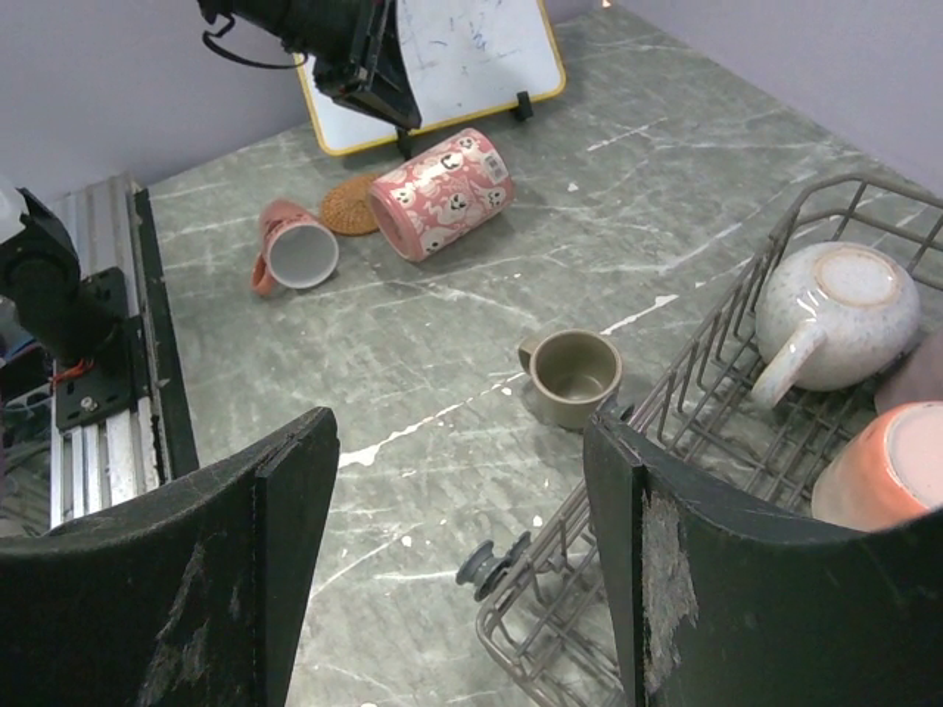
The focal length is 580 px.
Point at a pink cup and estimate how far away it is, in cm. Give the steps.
Position in the image: (428, 202)
Opposite edges: (381, 230), (501, 159)
Apparent size = √((501 - 381)² + (230 - 159)²) = 139 px
Real size ≈ 13.6 cm
Distance = focal length · real size / apparent size = 580 · 13.6 / 139 = 56.7 cm
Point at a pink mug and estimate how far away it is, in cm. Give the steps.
Position in the image: (299, 254)
Opposite edges: (291, 287), (303, 208)
Apparent size = √((303 - 291)² + (287 - 208)²) = 80 px
Real size ≈ 7.7 cm
Distance = focal length · real size / apparent size = 580 · 7.7 / 80 = 55.8 cm
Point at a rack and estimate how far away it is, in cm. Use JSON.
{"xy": [545, 626], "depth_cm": 36.9}
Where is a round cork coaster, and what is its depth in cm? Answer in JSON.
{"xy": [345, 214], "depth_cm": 63.3}
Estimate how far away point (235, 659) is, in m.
0.091
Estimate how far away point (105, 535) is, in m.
0.062
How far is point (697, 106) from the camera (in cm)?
66.9
